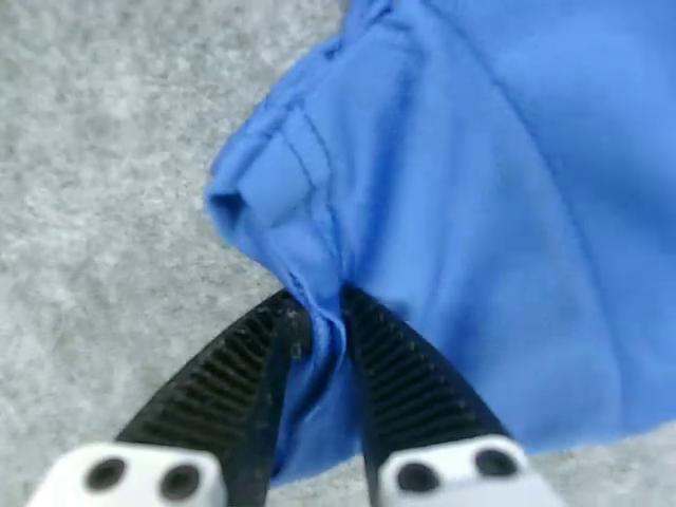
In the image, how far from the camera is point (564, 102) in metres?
0.10

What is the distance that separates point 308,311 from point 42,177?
6.7 centimetres

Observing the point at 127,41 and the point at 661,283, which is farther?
the point at 661,283

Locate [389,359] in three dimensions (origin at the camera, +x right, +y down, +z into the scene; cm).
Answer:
(1.2, 2.4, 10.0)

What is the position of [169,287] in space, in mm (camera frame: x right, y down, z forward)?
(-41, 11, 122)

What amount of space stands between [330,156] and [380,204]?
0.02m

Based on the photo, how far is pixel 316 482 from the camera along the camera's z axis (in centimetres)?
15.9

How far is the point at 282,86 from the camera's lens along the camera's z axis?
3.90 inches

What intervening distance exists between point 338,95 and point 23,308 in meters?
0.10

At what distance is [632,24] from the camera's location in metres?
0.10

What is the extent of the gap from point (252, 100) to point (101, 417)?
0.337 feet

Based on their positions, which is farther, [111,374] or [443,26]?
[111,374]

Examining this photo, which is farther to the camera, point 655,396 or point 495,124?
point 655,396

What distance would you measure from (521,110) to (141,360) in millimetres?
115

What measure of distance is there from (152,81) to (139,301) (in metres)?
0.06

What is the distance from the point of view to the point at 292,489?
0.16 m

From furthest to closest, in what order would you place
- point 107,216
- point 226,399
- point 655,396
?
point 655,396 > point 107,216 > point 226,399

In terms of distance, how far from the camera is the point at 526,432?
137mm

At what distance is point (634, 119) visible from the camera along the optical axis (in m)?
0.10

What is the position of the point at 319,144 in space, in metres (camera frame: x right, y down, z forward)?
(-0.003, -0.022, 0.102)

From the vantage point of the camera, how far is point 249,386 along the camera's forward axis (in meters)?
0.10

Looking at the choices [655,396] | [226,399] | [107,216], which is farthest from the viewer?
[655,396]

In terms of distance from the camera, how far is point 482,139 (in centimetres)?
10.6
